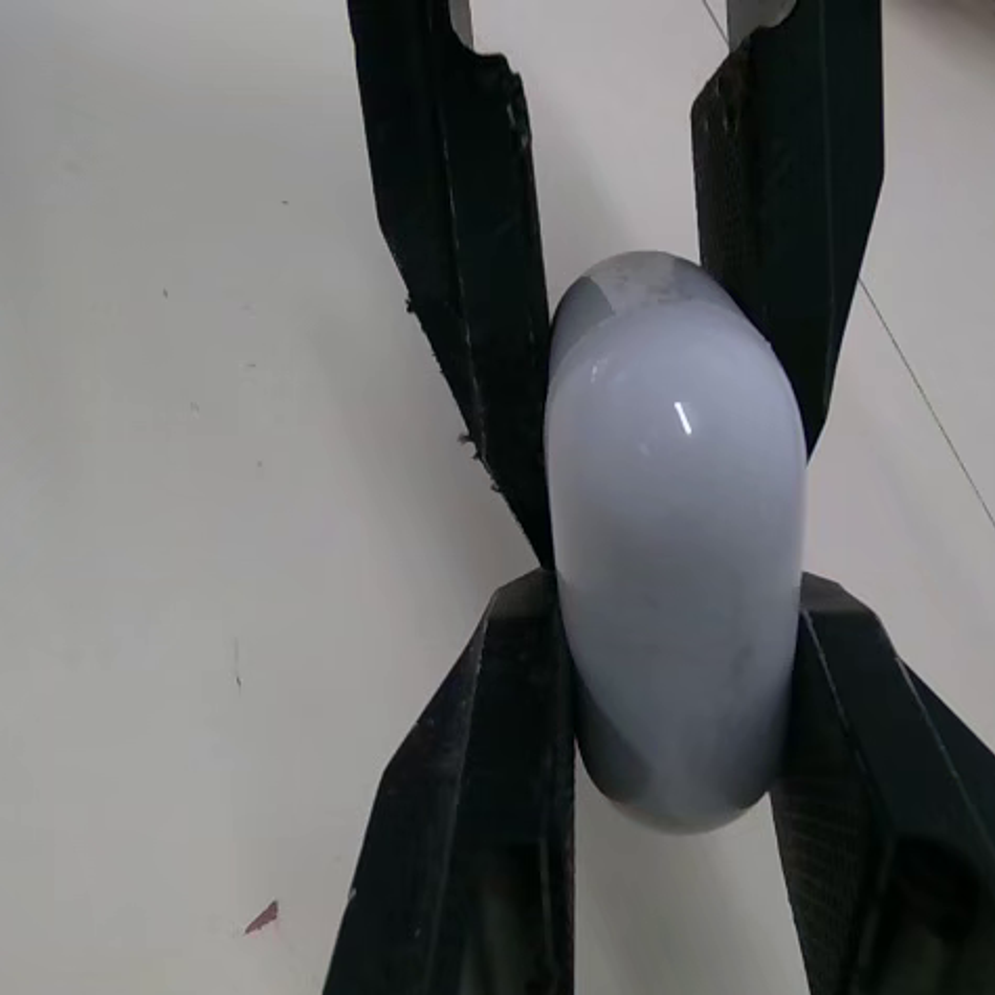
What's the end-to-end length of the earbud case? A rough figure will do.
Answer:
5 cm.
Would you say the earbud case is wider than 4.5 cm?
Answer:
No.
